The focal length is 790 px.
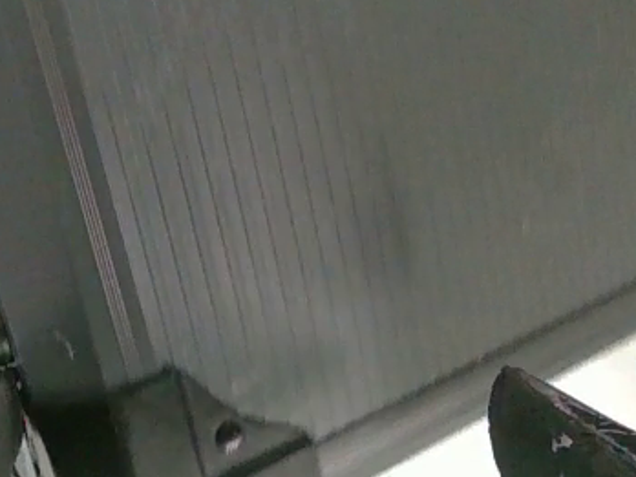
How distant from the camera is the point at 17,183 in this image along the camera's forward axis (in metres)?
0.123

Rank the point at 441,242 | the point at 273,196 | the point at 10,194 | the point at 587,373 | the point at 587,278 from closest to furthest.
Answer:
the point at 10,194 < the point at 273,196 < the point at 441,242 < the point at 587,278 < the point at 587,373

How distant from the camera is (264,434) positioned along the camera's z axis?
147mm

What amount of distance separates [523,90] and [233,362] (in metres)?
0.091

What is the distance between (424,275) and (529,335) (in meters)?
0.037

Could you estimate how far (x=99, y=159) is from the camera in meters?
0.126

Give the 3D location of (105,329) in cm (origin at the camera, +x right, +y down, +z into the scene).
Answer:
(-3.5, 1.5, 12.8)

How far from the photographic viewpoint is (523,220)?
0.603 ft

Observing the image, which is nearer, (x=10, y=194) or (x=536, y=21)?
(x=10, y=194)

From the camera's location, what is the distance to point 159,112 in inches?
5.18

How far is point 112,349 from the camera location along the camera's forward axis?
0.129 metres

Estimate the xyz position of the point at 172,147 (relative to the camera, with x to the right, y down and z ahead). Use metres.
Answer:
(-0.025, -0.015, 0.133)

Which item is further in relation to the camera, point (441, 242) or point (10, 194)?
point (441, 242)

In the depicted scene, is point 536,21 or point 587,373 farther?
point 587,373

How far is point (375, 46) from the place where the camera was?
15.6 centimetres

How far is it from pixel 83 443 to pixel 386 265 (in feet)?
0.226

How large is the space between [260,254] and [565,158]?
85 mm

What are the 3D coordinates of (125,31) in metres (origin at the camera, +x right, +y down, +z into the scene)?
(-0.031, -0.033, 0.127)

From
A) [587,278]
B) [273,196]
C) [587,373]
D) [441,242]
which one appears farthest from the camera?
[587,373]

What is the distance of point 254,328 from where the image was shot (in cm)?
14.5

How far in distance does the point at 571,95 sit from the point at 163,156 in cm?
10.4

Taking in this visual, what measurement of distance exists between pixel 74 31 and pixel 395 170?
6.9 centimetres

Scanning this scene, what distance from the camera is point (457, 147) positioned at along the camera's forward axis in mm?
171
